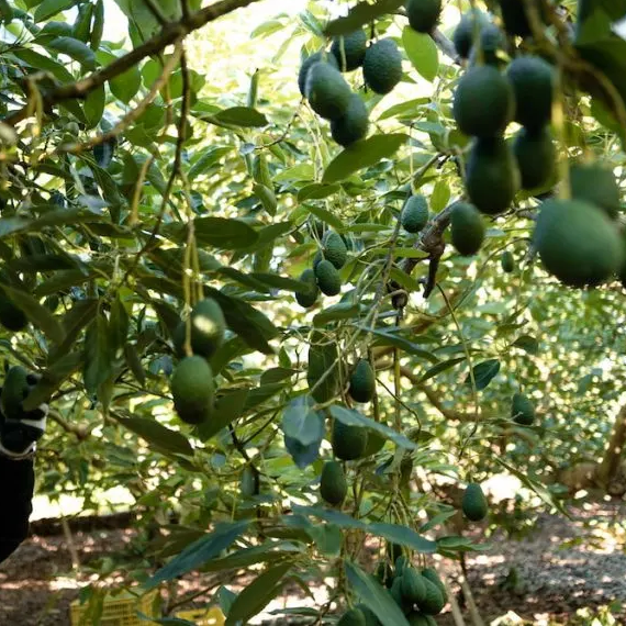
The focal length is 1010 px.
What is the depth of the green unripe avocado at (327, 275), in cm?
185.0
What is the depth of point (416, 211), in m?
1.760
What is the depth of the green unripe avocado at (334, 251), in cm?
190.8
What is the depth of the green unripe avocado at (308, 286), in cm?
162.0
